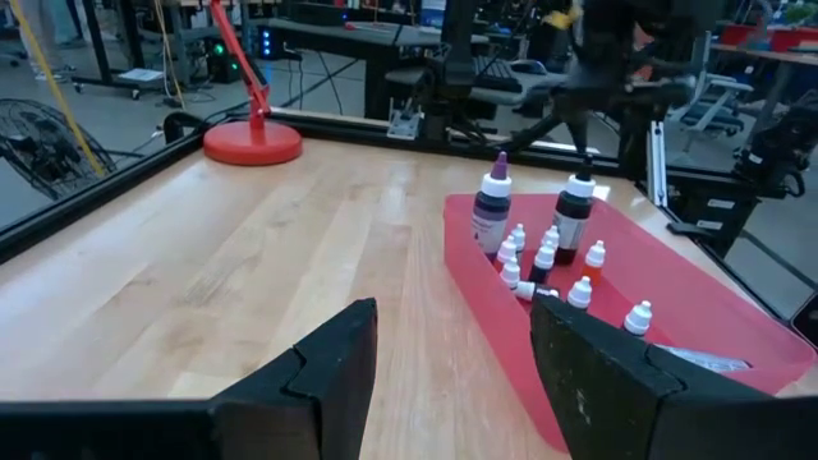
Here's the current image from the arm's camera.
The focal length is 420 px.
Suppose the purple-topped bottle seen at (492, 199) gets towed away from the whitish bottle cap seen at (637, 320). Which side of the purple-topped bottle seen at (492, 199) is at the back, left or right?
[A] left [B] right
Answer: B
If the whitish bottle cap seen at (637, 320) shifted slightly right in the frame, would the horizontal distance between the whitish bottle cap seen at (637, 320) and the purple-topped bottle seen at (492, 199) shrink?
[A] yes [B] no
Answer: B
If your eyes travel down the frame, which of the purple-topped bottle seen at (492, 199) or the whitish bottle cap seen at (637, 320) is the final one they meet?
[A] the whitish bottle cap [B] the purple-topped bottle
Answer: A
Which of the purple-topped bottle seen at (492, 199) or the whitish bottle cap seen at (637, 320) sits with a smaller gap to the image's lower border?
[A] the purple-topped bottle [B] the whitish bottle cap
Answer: B
